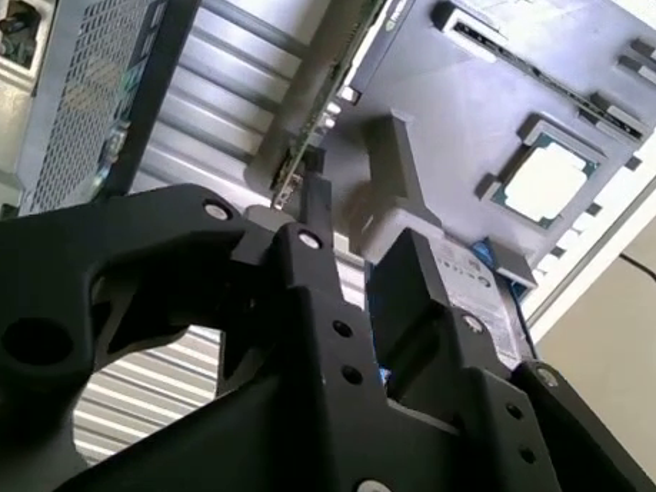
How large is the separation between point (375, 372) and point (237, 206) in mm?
324

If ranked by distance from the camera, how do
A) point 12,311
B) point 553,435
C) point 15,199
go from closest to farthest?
point 12,311 < point 553,435 < point 15,199

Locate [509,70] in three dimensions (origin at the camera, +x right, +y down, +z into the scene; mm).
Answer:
(109, -105, 338)

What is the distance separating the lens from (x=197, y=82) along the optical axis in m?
0.352

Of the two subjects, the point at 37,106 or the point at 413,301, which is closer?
the point at 413,301

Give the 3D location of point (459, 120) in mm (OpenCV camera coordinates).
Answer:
(83, -79, 355)

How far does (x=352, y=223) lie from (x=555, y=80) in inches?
6.04

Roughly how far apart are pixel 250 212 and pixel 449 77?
258mm

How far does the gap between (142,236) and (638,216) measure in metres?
0.394

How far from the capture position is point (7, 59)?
0.179 m

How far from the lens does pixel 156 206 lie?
0.100 metres

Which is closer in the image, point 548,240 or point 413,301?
point 413,301

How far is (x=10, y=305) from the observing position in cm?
6.7

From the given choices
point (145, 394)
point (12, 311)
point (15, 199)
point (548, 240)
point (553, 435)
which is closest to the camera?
point (12, 311)

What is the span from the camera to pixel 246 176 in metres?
0.384

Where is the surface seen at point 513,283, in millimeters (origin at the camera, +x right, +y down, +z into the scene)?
(126, 26, 381)

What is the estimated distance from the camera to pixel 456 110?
35.1cm

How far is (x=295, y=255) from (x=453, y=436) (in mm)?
42

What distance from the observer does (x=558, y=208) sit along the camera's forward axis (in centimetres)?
36.7

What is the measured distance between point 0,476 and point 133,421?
0.500m

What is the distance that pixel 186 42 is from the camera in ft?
1.113

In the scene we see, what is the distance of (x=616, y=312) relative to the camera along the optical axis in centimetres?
148.4

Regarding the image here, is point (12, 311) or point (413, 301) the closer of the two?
point (12, 311)
